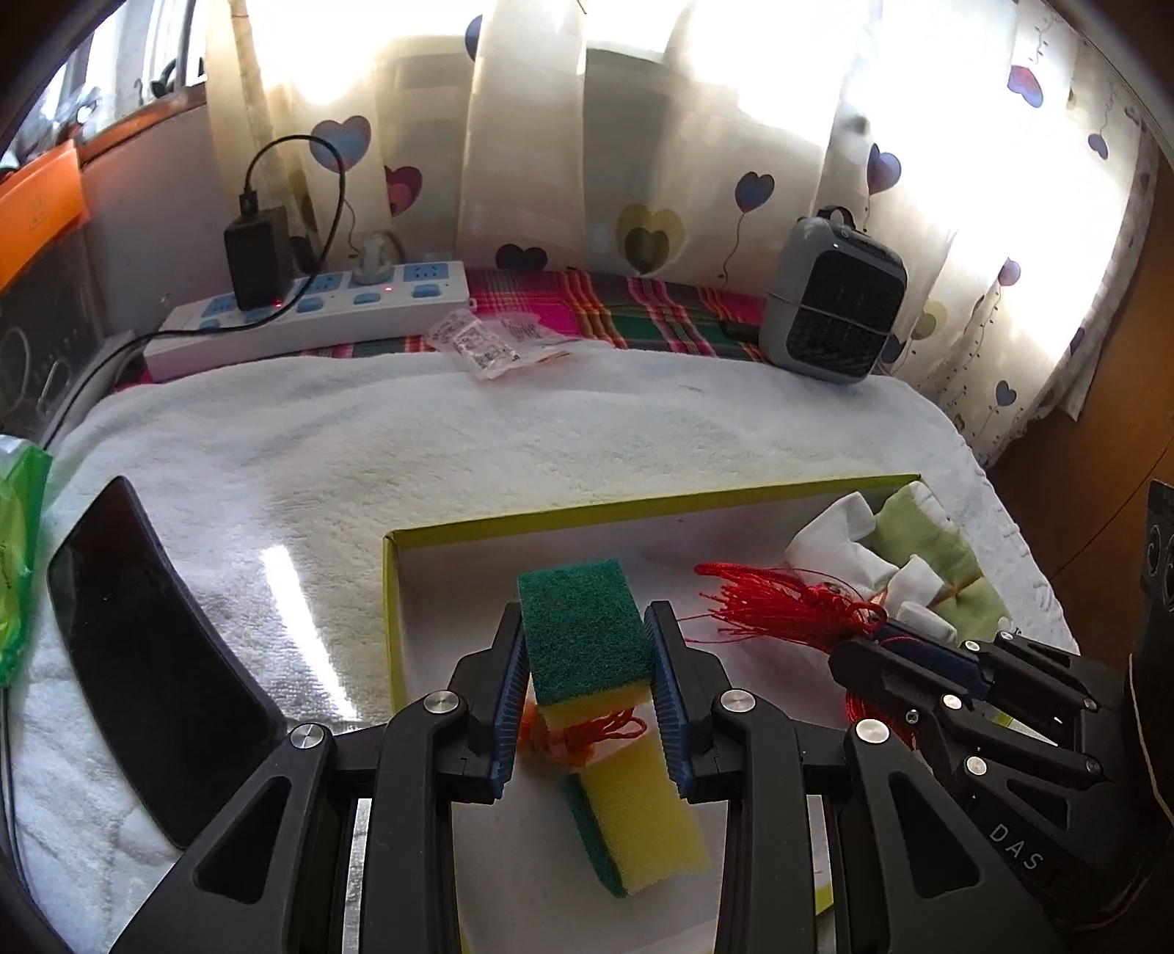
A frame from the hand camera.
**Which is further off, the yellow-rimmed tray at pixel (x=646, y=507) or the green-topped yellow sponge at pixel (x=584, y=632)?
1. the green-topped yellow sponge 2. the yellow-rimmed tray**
2.

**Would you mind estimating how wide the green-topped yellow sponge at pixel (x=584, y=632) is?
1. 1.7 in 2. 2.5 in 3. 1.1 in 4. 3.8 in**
3.

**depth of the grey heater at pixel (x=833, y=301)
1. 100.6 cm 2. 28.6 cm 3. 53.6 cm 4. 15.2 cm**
2.

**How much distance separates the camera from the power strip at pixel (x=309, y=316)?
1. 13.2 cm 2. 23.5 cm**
2.

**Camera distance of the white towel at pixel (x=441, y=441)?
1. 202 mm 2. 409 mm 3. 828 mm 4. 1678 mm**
1.

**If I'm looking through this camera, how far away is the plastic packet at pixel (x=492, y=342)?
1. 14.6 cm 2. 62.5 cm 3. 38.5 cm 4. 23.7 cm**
4.

